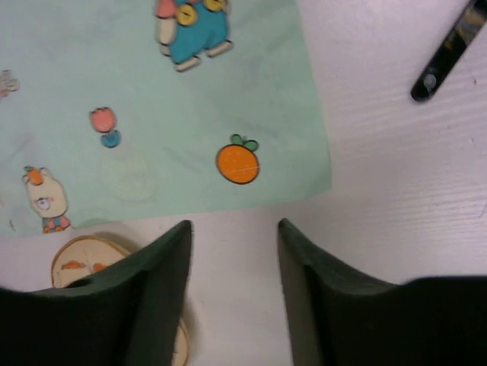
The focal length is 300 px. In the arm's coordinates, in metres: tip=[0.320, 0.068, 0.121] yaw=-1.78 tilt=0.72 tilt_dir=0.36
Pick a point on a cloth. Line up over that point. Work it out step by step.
Cloth: at (127, 123)
Spot straight below the gripper: (289, 179)
Gap right in the image ~ -0.150 m
Gap up in the image ~ 0.038 m
Image right, in the arm's axes = (cos(yaw), sin(yaw)) = (cos(-1.78), sin(-1.78)) = (-0.208, -0.978)
Image up, in the arm's axes = (-sin(yaw), cos(yaw)) = (0.978, -0.208)
Move = gap right * image right + gap up * image up = -0.150 * (-0.208, -0.978) + 0.038 * (0.978, -0.208) = (0.068, 0.139) m
Goal = tip + move = (0.320, 0.068) + (0.068, 0.139) = (0.388, 0.207) m
Distance to move = sqrt(0.068**2 + 0.139**2) = 0.155 m
Lined up before moving (within 0.02 m)? 0.155 >= 0.02, so no
